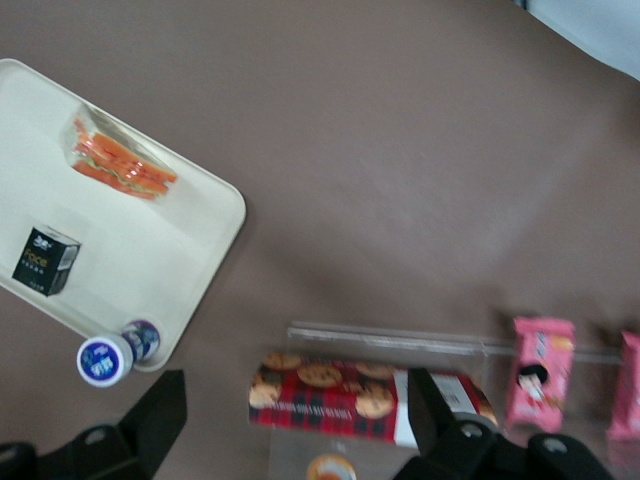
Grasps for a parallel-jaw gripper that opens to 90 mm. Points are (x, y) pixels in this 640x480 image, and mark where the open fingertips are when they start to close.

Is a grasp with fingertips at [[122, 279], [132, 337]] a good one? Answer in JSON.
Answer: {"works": false, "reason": "finger_hits_object"}

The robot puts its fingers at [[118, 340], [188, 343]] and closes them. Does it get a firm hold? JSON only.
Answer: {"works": false, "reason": "finger_hits_object"}

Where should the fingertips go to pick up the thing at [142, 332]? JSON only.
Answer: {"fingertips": [[101, 324], [133, 381]]}

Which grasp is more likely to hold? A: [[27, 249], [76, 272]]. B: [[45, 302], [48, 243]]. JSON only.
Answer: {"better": "A", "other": "finger_hits_object"}

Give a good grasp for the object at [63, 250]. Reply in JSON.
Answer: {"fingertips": [[40, 222], [81, 253]]}

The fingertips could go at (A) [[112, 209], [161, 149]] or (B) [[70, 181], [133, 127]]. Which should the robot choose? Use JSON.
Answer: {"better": "B", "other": "misses"}

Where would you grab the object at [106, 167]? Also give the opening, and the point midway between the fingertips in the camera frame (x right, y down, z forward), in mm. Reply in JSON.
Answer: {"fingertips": [[90, 184], [99, 113]], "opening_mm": 75, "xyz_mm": [-240, -96, 400]}

